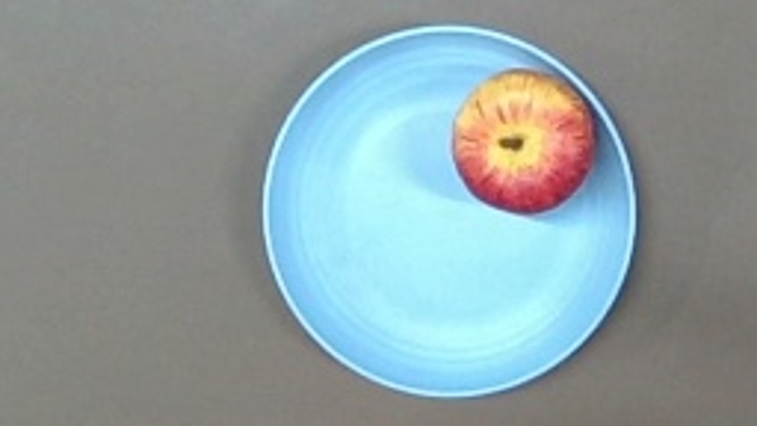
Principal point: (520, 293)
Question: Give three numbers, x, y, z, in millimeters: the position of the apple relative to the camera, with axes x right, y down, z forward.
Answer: (3, -83, 565)

